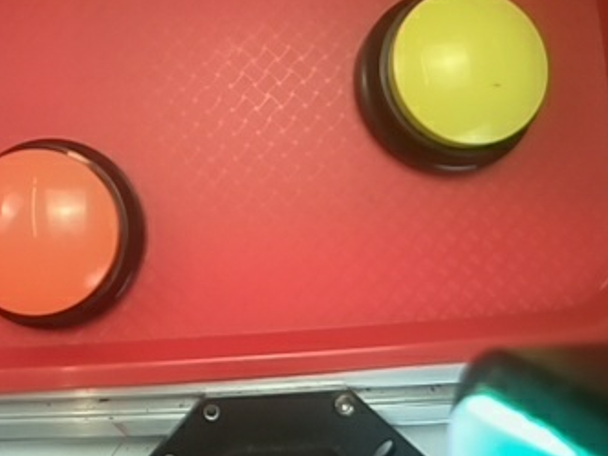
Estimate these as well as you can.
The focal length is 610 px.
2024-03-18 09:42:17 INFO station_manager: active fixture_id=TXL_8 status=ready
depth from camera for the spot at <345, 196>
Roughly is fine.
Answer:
29 cm
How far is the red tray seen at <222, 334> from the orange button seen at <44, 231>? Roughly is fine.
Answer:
9 cm
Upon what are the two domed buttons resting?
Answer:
On a red tray
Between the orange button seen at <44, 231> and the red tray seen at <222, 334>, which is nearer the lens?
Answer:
The orange button
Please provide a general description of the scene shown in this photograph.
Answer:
Two round, domed buttons with dark bases, one yellow and one orange, rest on a textured red tray. Below the tray's edge are a silver-coloured rail and a black bracket with screws, and a blurred dark object with a bright teal area appears in the lower right corner.
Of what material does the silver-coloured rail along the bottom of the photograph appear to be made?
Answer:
Metal
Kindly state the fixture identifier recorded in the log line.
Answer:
TXL_8
